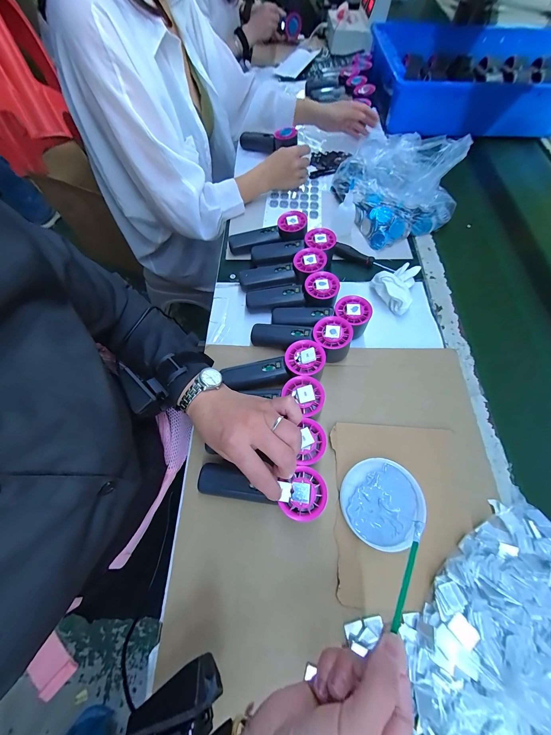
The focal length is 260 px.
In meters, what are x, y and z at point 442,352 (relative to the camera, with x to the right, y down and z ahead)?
(0.273, -0.025, 0.422)

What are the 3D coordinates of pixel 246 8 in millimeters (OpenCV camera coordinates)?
(-107, -1326, 959)

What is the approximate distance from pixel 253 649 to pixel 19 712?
3.671 ft

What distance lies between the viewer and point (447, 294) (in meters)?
0.486

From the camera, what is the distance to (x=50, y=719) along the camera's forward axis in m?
0.752

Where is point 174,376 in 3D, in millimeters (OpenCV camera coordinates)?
(-122, 11, 312)

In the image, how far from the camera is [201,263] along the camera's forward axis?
70.4cm

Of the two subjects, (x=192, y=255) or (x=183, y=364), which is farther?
(x=192, y=255)

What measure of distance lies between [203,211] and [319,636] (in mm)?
674

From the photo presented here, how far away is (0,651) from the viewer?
0.145 metres

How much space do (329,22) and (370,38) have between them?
29.3 centimetres

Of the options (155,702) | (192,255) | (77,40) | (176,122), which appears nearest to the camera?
(155,702)

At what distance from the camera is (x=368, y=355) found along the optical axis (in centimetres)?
42.6

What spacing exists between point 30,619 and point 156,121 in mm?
634

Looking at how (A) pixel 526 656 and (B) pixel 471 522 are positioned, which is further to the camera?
(B) pixel 471 522

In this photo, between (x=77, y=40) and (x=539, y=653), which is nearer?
(x=539, y=653)

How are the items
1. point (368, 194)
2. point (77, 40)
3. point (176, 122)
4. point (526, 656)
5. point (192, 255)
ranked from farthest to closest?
1. point (192, 255)
2. point (368, 194)
3. point (176, 122)
4. point (77, 40)
5. point (526, 656)

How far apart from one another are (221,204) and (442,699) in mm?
753

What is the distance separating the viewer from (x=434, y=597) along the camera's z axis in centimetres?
28.7

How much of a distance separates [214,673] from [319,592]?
134 mm

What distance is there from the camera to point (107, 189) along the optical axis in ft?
1.830

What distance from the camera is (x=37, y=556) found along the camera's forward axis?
16.7cm

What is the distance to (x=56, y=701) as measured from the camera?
750mm
